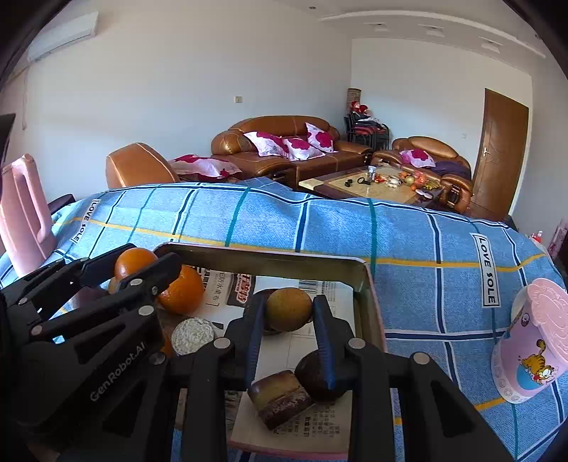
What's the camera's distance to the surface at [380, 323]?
123 mm

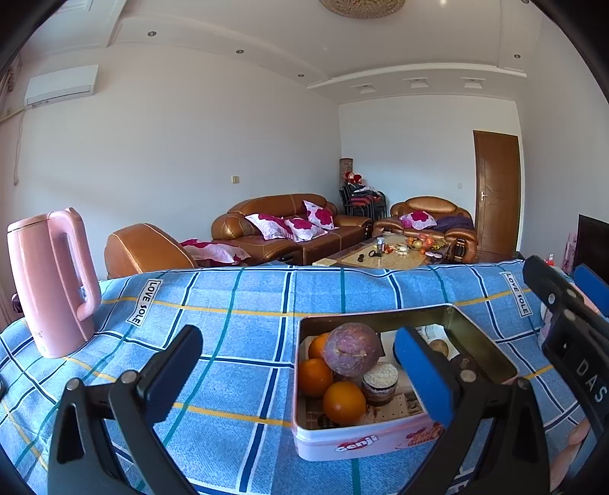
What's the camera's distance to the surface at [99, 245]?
1528 mm

